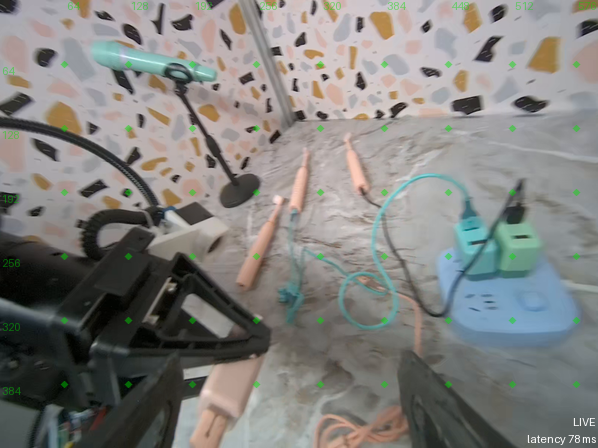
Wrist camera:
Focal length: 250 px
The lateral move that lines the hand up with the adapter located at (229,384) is 3.5 cm to the left.
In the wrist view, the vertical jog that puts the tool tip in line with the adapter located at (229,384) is 4.7 cm down.
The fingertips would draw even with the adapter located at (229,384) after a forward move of 2.3 cm.
